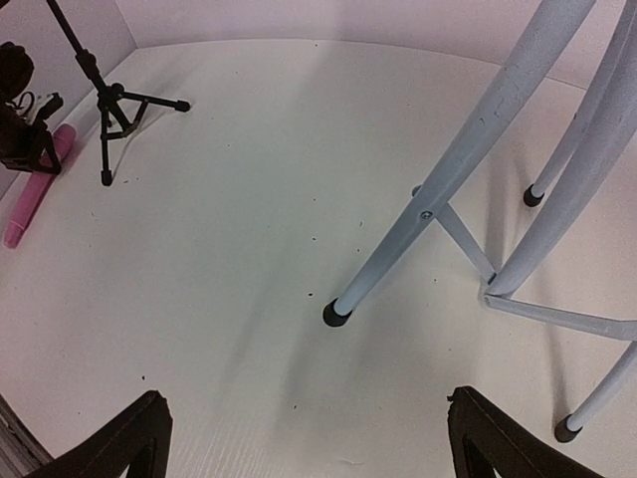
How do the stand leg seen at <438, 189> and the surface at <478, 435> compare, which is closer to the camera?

the surface at <478, 435>

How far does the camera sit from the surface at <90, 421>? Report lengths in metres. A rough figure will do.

roughly 0.25 m

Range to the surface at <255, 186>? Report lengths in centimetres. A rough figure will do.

roughly 37 cm

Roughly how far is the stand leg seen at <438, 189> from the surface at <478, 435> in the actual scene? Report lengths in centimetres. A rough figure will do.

roughly 9 cm

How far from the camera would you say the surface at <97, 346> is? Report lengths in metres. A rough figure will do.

roughly 0.29 m

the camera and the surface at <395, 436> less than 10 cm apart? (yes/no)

no

